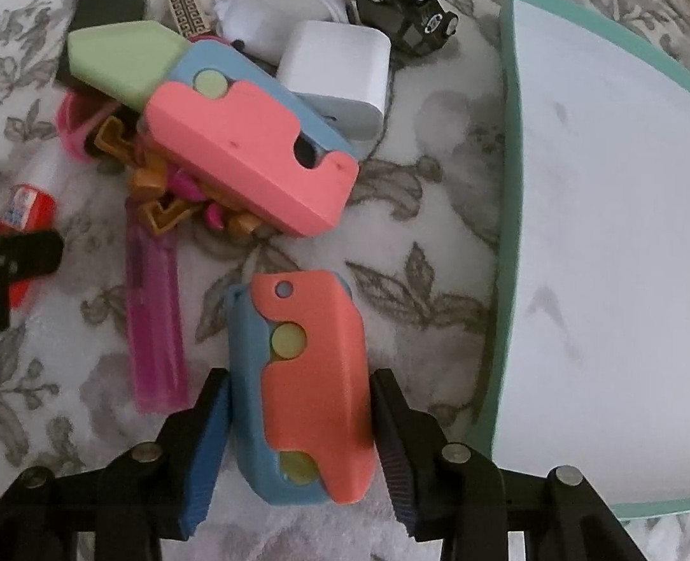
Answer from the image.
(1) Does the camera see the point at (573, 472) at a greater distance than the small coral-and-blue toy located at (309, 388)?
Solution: no
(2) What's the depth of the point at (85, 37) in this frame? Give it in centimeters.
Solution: about 7.7 cm
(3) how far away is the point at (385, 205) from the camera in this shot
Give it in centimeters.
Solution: about 14.1 cm
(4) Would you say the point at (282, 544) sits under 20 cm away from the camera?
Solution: yes
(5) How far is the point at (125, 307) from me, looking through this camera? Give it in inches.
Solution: about 5.0 in
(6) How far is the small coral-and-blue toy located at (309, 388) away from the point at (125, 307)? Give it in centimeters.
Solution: about 7.6 cm
